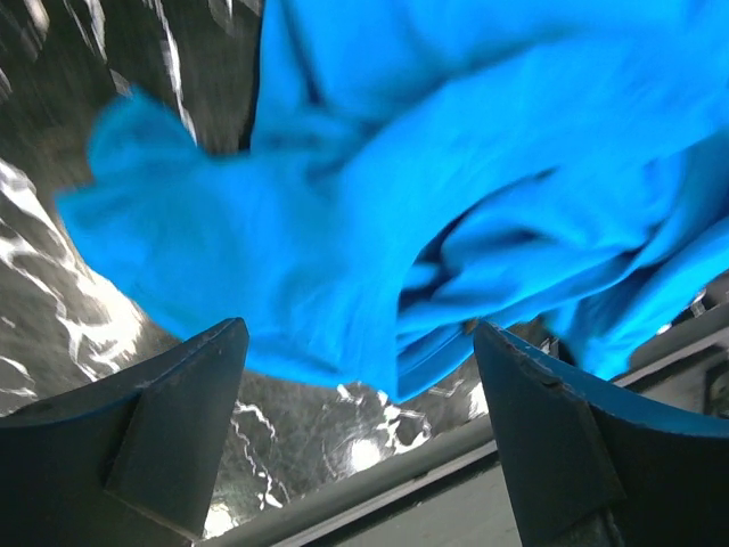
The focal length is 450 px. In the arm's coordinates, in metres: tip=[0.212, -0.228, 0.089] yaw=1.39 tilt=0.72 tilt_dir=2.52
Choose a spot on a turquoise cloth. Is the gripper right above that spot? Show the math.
Turquoise cloth: at (433, 171)
Where the gripper would land: (321, 297)
Gap right in the image ≈ 0.044 m
Gap up in the image ≈ 0.054 m
Image right, in the arm's axes = (cos(yaw), sin(yaw)) = (cos(1.39), sin(1.39)) = (0.180, 0.984)
Image up, in the arm's axes = (-sin(yaw), cos(yaw)) = (-0.984, 0.180)
Move = gap right × image right + gap up × image up = 0.044 × (0.180, 0.984) + 0.054 × (-0.984, 0.180) = (-0.045, 0.053) m
Target = tip + move = (0.212, -0.228) + (-0.045, 0.053) = (0.167, -0.175) m
Distance to move = √((-0.045)² + 0.053²) = 0.070 m
Lined up (within 0.02 m)? 0.070 ≥ 0.02, so no
